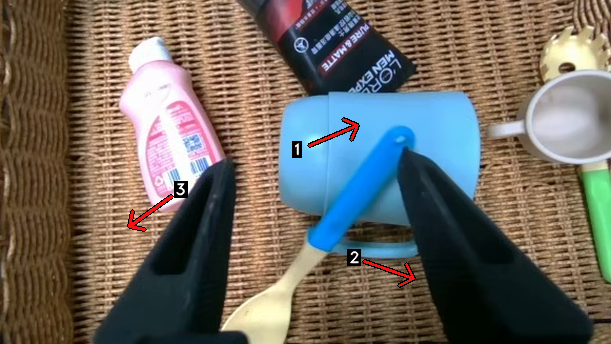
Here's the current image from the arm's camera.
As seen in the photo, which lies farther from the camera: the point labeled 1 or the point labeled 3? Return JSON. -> {"result": "point labeled 3"}
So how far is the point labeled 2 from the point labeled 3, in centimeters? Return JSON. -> {"result_cm": 20.3}
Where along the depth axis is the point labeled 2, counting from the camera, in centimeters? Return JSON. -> {"result_cm": 23.6}
